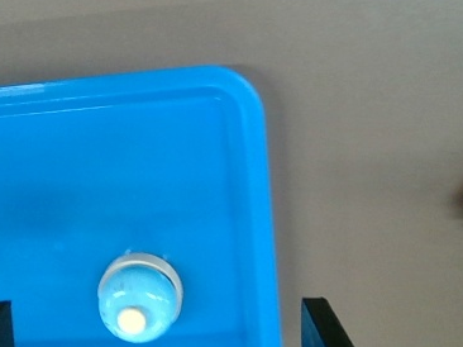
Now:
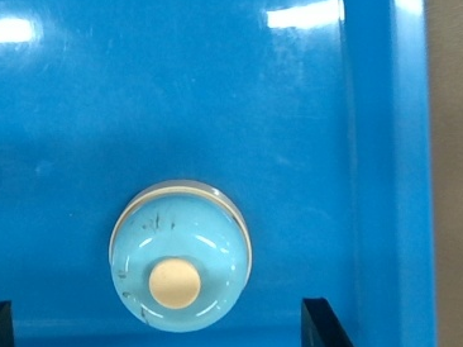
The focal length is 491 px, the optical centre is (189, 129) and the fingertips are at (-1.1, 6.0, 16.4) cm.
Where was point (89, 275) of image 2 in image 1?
[88, 305]
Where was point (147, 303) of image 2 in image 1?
[118, 329]
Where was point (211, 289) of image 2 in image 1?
[153, 322]
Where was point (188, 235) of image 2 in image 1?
[139, 293]
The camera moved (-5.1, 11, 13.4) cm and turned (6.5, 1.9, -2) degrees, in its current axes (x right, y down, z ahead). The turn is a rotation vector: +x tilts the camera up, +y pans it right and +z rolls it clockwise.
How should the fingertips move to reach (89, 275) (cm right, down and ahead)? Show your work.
In image 1: (88, 305)
Lens distortion: small
Without the rotation = (88, 305) rotated by (-6.5, -1.9, 2) degrees = (58, 368)
Shift in y = 368 - 275 = 93 px
Pixels from centre = 368 - 129 = 239 px
Depth = (focal length · move down - pixels from centre · move ahead) / shift = (491 · 11 - 239 · 13.4) / 93 = (5401 - 3202.6) / 93 = 2198.4 / 93 = 23.6 cm
Right of the camera = (x - centre x) · depth / focal length = (89 - 189) · 23.6 / 491 = -4.8 cm
Down from the camera = (y - centre y) · depth / focal length = (275 - 129) · 23.6 / 491 = 7.0 cm
From the fingertips = (right, down, depth) - fingertips = (-4.8, 7.0, 23.6) - (-1.1, 6.0, 16.4) = (-3.7, 1.0, 7.2) cm
Would closing now pinch that exact spot? no
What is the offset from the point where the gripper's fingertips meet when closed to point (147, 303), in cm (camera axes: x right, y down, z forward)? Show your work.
In image 1: (118, 329)
Lens distortion: small
Without the rotation = (118, 329) rotated by (-6.5, -1.9, 2) degrees = (88, 396)
Shift in y = 396 - 303 = 93 px
Pixels from centre = 396 - 129 = 267 px
Depth = (focal length · move down - pixels from centre · move ahead) / shift = (491 · 11 - 267 · 13.4) / 93 = (5401 - 3577.8) / 93 = 1823.2 / 93 = 19.6 cm
Right of the camera = (x - centre x) · depth / focal length = (147 - 189) · 19.6 / 491 = -1.7 cm
Down from the camera = (y - centre y) · depth / focal length = (303 - 129) · 19.6 / 491 = 6.9 cm
From the fingertips = (right, down, depth) - fingertips = (-1.7, 6.9, 19.6) - (-1.1, 6.0, 16.4) = (-0.6, 0.9, 3.2) cm
Would closing now pinch that exact spot? no
